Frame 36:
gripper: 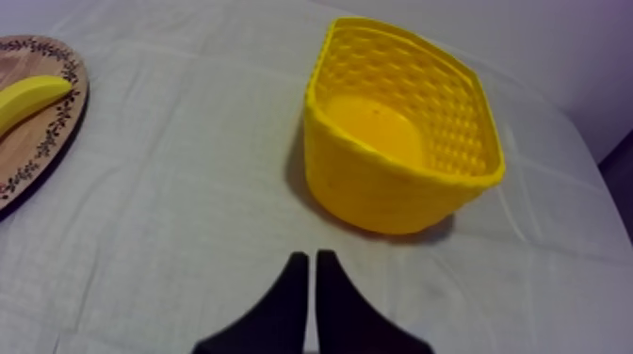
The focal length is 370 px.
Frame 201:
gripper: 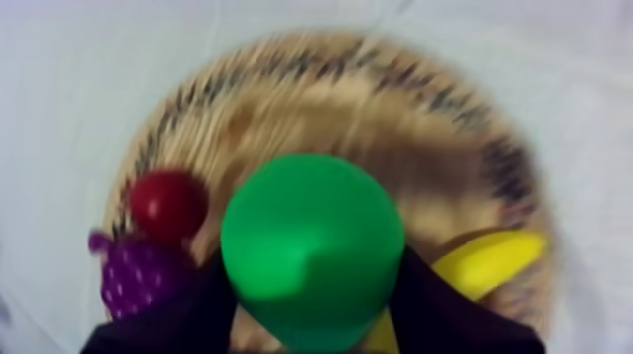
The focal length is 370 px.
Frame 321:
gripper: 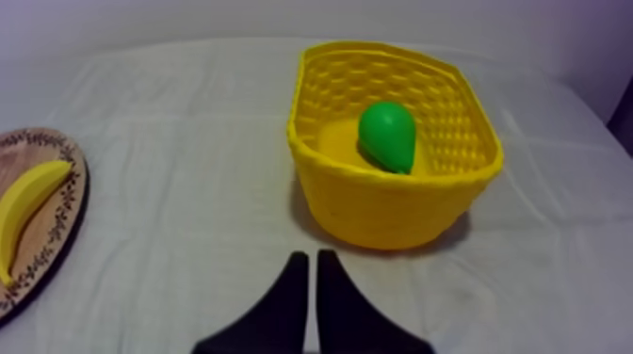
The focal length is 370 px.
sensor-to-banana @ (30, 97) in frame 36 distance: 10 inches
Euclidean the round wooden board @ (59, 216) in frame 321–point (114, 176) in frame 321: 3 inches
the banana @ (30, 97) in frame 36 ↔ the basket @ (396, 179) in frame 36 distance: 13 inches
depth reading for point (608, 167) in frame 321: 20 inches
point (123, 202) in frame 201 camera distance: 10 inches
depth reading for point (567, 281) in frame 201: 8 inches
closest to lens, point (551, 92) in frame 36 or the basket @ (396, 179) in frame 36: the basket @ (396, 179) in frame 36
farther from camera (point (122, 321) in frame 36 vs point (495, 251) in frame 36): point (495, 251) in frame 36
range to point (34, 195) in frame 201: 11 inches
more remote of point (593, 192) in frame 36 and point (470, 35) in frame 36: point (470, 35) in frame 36
